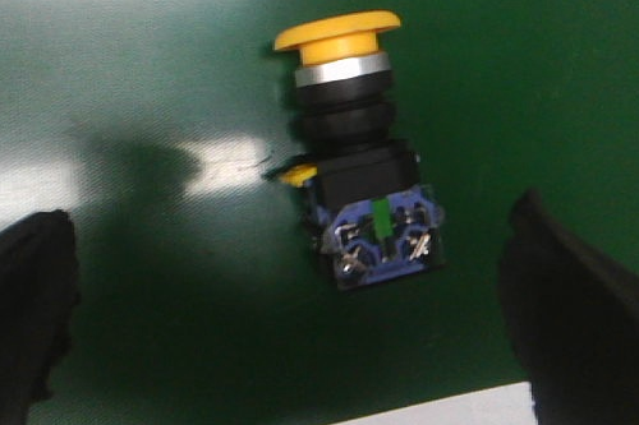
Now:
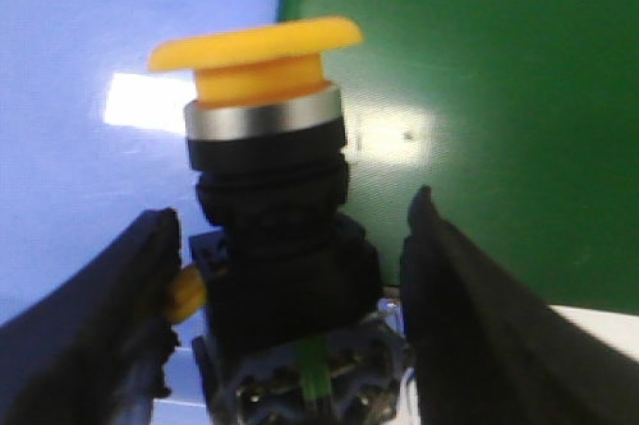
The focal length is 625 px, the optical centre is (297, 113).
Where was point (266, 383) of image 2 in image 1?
moved
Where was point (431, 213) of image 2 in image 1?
on the gripper
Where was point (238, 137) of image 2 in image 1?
moved
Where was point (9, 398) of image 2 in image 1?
on the gripper
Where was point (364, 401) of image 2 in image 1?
moved
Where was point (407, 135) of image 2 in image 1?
out of view
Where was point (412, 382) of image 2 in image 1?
moved
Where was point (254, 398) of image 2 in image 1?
moved
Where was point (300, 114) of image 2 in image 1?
moved
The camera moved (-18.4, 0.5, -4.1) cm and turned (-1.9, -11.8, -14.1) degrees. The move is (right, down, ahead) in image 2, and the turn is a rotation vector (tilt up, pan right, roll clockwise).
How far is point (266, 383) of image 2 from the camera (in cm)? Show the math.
In image 1: it moved, so can't triangulate
Depth by eye: about 10.9 cm
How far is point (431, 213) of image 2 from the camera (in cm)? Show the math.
In image 1: it moves with the camera, so can't triangulate
Depth by eye: about 11.4 cm
